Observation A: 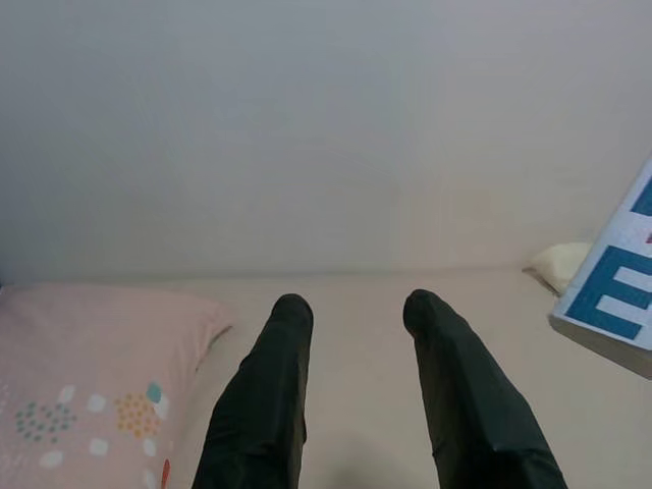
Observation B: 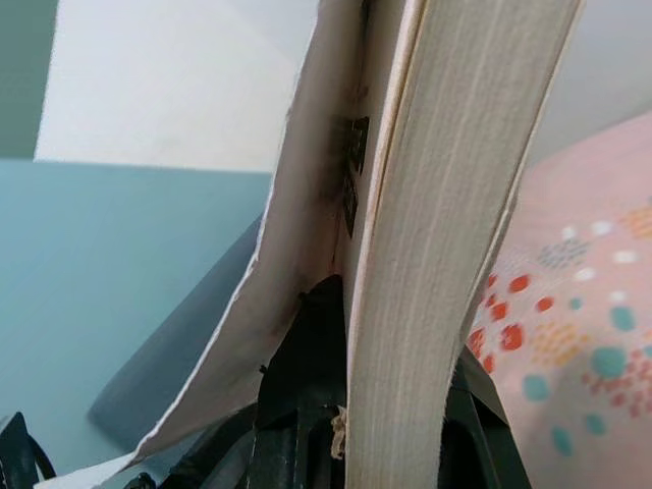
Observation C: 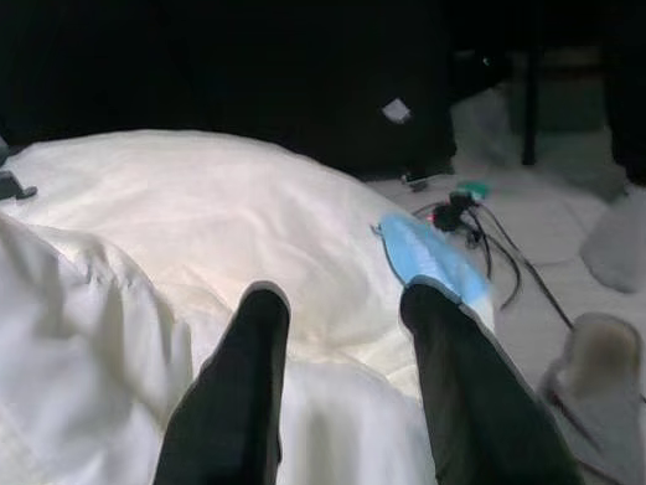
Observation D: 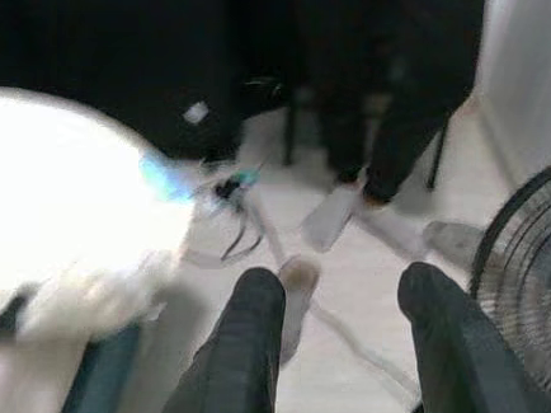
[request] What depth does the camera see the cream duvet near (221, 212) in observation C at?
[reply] Relative to the camera, the cream duvet near (221, 212) in observation C sits at a depth of 32.3 centimeters.
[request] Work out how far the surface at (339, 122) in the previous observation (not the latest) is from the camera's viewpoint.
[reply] The distance between the lens and the surface at (339, 122) in the previous observation (not the latest) is 96.4 centimeters.
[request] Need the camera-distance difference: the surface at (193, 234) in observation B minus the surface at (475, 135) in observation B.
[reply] The surface at (193, 234) in observation B is farther from the camera than the surface at (475, 135) in observation B by 78.1 centimeters.
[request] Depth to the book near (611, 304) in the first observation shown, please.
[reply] The book near (611, 304) in the first observation shown sits 17.6 centimeters from the camera.
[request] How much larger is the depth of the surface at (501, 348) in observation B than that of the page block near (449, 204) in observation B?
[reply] The distance from the camera to the surface at (501, 348) in observation B minus the distance to the page block near (449, 204) in observation B comes out to 41.5 centimeters.
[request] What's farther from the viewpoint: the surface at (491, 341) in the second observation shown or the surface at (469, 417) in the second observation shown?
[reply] Of the surface at (491, 341) in the second observation shown and the surface at (469, 417) in the second observation shown, the one farther from the camera is the surface at (491, 341) in the second observation shown.
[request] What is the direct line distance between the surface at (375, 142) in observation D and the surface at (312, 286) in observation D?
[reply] The Euclidean distance from the surface at (375, 142) in observation D to the surface at (312, 286) in observation D measures 35.3 centimeters.
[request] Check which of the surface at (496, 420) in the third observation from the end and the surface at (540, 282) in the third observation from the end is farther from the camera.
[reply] Between the surface at (496, 420) in the third observation from the end and the surface at (540, 282) in the third observation from the end, the more distant from the lens is the surface at (540, 282) in the third observation from the end.
